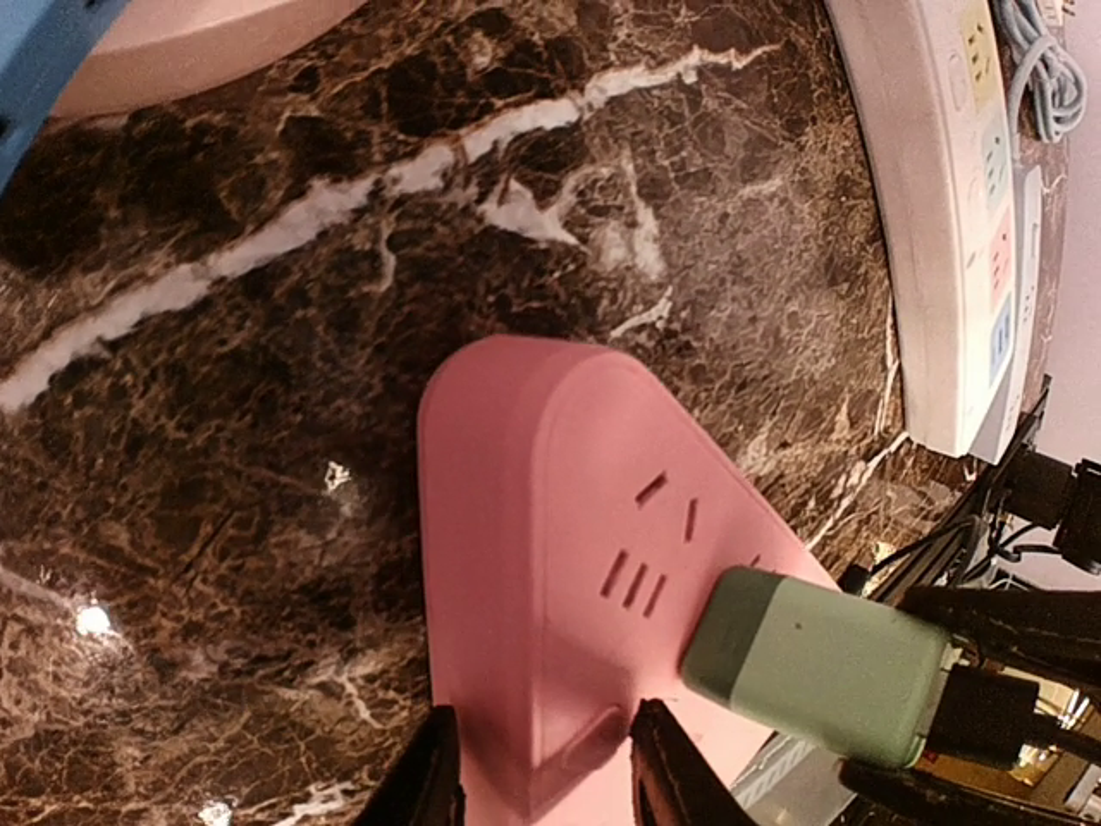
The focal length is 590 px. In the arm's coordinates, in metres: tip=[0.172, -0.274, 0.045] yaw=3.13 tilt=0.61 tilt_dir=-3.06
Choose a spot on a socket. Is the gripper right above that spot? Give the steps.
Socket: pixel (551, 517)
Spot straight below the gripper: (549, 727)
Offset right in the picture ≈ -0.001 m
Offset up in the picture ≈ 0.044 m
Picture right, in the arm's axes = (cos(yaw), sin(yaw)) = (cos(3.13), sin(3.13)) = (-1.000, 0.012)
Picture up, in the arm's axes = (-sin(yaw), cos(yaw)) = (-0.012, -1.000)
Move = offset right × picture right + offset up × picture up = -0.001 × (-1.000, 0.012) + 0.044 × (-0.012, -1.000) = (0.000, -0.044) m
Target = tip + move = (0.172, -0.274) + (0.000, -0.044) = (0.172, -0.318) m
Distance to move = √(0.000² + (-0.044)²) = 0.044 m
Lined up (within 0.02 m)? 0.044 ≥ 0.02, so no
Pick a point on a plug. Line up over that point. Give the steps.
Plug: pixel (818, 663)
Spot straight below the gripper: (549, 727)
Offset right in the picture ≈ 0.033 m
Offset up in the picture ≈ 0.015 m
Picture right, in the arm's axes = (cos(yaw), sin(yaw)) = (cos(3.13), sin(3.13)) = (-1.000, 0.012)
Picture up, in the arm's axes = (-sin(yaw), cos(yaw)) = (-0.012, -1.000)
Move = offset right × picture right + offset up × picture up = 0.033 × (-1.000, 0.012) + 0.015 × (-0.012, -1.000) = (-0.033, -0.015) m
Target = tip + move = (0.172, -0.274) + (-0.033, -0.015) = (0.139, -0.289) m
Distance to move = √((-0.033)² + (-0.015)²) = 0.036 m
Lined up already (within 0.02 m)? 0.036 ≥ 0.02, so no
